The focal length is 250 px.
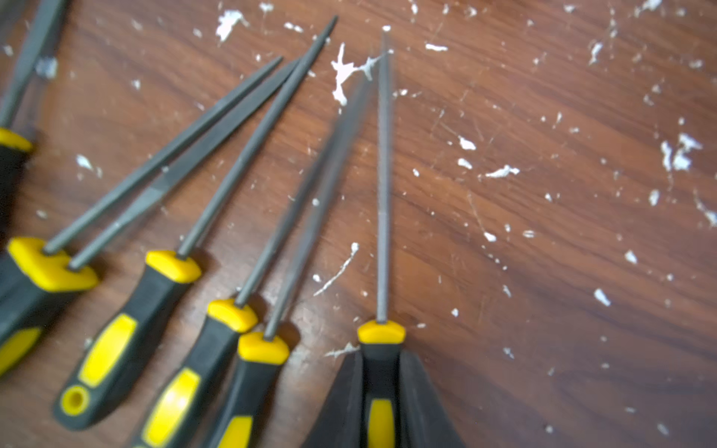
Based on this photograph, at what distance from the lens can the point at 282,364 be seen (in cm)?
10.0

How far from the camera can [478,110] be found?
4.43 inches

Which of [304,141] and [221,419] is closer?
[221,419]

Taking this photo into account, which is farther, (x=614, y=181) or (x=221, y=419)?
(x=614, y=181)

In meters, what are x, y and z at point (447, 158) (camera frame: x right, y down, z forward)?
(0.035, -0.027, 0.110)

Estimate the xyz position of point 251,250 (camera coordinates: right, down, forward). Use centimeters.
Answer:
(-4.9, 1.0, 10.6)

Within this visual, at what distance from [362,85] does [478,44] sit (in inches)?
2.22

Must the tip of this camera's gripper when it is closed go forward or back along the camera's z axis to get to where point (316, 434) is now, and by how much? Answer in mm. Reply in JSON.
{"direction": "back", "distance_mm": 32}

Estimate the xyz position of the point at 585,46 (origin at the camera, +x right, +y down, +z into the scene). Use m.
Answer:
(0.100, -0.077, 0.116)

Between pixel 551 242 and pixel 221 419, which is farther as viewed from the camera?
pixel 551 242

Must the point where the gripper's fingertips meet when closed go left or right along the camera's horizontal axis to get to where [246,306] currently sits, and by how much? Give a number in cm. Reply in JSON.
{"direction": "left", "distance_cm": 4.9}

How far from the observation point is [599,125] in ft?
0.36

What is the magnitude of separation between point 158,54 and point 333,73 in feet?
0.27

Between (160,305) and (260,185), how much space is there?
55 millimetres

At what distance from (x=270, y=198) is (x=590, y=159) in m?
0.14

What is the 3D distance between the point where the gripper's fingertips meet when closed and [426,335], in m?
0.03

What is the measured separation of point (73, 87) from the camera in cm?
11.6

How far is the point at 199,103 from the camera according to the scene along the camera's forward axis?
11.4 centimetres

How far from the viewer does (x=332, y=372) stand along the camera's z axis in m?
0.10

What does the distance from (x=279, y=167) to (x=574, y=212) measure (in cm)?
12.7

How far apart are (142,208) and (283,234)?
2.42 inches

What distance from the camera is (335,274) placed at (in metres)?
0.10

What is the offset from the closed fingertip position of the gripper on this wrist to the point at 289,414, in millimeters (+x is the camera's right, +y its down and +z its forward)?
(-31, 19, 3)

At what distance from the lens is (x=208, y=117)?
11.0 centimetres

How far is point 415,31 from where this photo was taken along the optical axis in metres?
0.12
